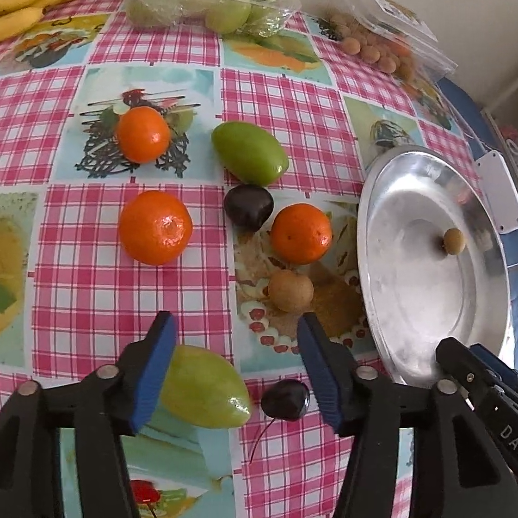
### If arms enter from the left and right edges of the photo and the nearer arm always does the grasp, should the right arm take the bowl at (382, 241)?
Yes

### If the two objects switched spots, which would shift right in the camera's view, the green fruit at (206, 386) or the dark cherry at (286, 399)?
The green fruit

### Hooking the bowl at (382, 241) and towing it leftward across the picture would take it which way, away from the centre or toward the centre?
Toward the centre

